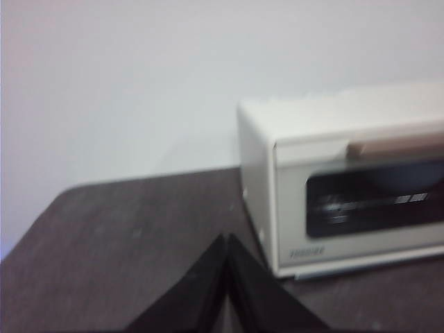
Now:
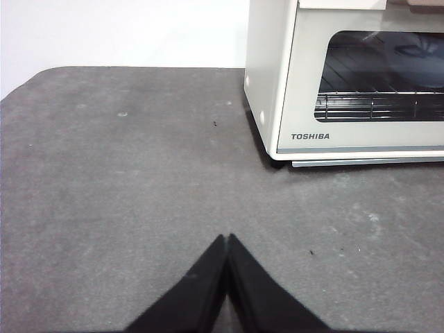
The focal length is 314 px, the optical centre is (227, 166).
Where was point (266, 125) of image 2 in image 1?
[266, 244]
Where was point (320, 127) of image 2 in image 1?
[314, 243]
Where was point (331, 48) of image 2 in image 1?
[310, 183]
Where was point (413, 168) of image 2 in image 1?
[406, 264]
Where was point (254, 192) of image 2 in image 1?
hidden
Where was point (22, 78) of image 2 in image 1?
[42, 199]
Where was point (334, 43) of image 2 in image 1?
[312, 180]
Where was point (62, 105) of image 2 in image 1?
[82, 229]
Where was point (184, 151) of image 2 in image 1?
hidden
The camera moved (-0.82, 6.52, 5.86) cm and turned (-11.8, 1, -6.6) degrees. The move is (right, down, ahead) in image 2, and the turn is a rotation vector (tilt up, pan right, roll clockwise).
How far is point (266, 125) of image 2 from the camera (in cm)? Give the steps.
In image 1: (266, 244)
Lens distortion: small
Corrected for the turn = (266, 244) rotated by (11.8, -1, 6.6) degrees = (254, 181)
Parallax in y = 181 − 125 = 56 px
Pixels from centre = 181 − 166 = 15 px
Depth = (focal length × move down − pixels from centre × move ahead) ÷ parallax = (314 × 6.52 − 15 × 5.86) ÷ 56 = (2047.28 − 87.9) ÷ 56 = 1959.38 ÷ 56 = 35.0 cm
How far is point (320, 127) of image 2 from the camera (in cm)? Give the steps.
In image 1: (314, 243)
Lens distortion: small
Corrected for the turn = (314, 243) rotated by (11.8, -1, 6.6) degrees = (300, 186)
Parallax in y = 186 − 127 = 59 px
Pixels from centre = 186 − 166 = 20 px
Depth = (focal length × move down − pixels from centre × move ahead) ÷ parallax = (314 × 6.52 − 20 × 5.86) ÷ 59 = (2047.28 − 117.2) ÷ 59 = 1930.08 ÷ 59 = 32.7 cm
